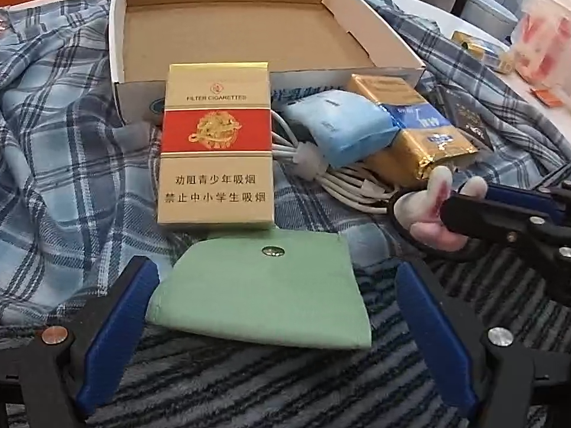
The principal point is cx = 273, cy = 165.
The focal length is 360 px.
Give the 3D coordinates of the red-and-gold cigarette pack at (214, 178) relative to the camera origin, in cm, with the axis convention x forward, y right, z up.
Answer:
(16.8, -2.7, -0.7)
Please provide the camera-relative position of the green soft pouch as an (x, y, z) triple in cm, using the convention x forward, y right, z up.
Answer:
(12.6, 0.0, -4.4)
